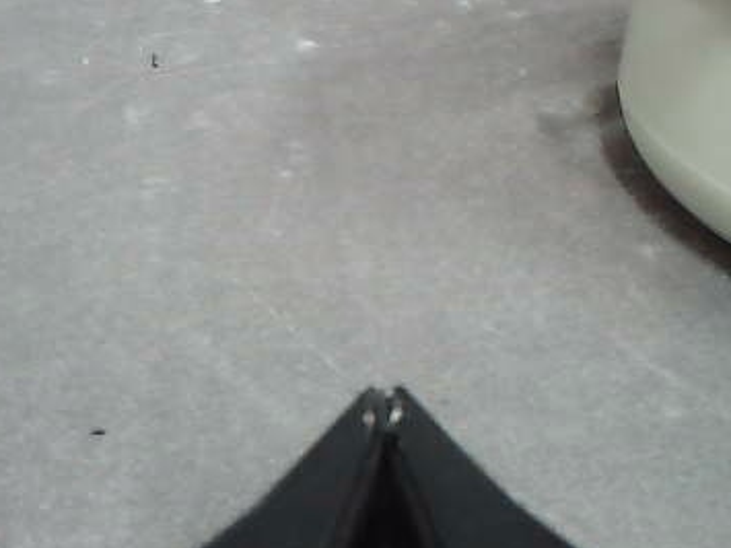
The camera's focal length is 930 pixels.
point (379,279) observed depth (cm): 32.4
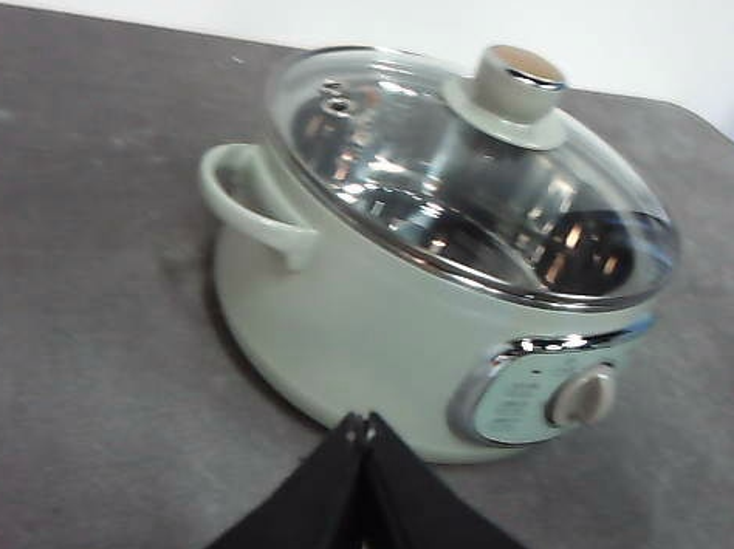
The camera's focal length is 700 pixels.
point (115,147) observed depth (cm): 52.3
